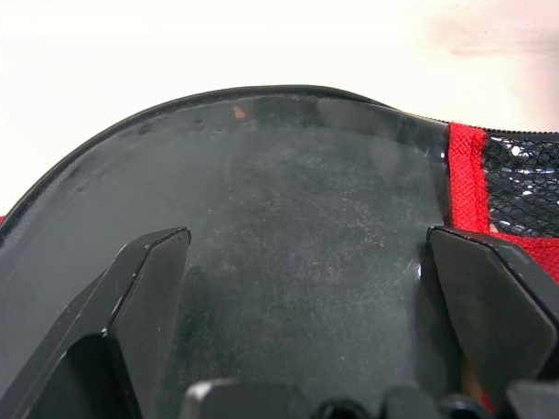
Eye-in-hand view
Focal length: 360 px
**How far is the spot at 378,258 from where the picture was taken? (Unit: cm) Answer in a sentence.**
The spot at 378,258 appears at a camera distance of 10.6 cm.

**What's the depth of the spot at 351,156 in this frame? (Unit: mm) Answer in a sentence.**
Seen from the camera, the spot at 351,156 lies at a depth of 126 mm.

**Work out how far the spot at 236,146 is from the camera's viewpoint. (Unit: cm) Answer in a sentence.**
The z-distance from the camera to the spot at 236,146 is 13.5 cm.

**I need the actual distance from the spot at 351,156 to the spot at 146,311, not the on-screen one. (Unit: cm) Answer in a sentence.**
The 3D distance between the spot at 351,156 and the spot at 146,311 comes to 8.5 cm.

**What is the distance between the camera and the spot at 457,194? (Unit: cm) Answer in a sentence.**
In camera coordinates, the spot at 457,194 has a depth of 11.1 cm.

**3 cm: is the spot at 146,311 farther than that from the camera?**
yes

